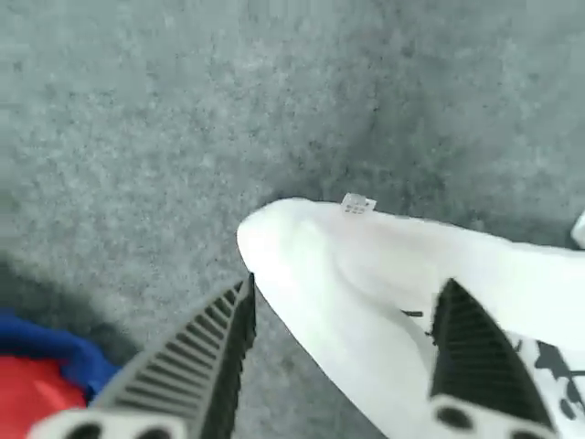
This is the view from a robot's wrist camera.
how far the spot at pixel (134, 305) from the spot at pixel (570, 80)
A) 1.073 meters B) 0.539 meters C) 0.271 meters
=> C
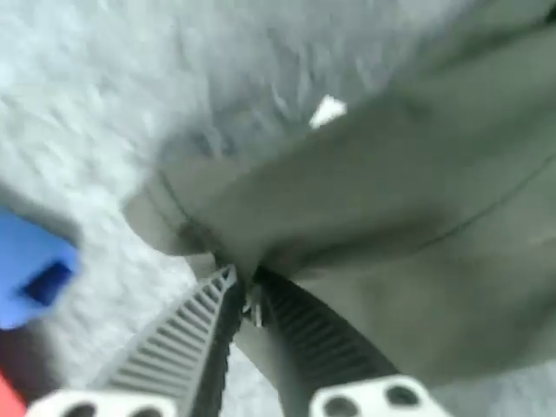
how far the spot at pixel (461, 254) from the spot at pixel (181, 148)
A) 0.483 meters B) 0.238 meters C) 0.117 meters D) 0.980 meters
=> C
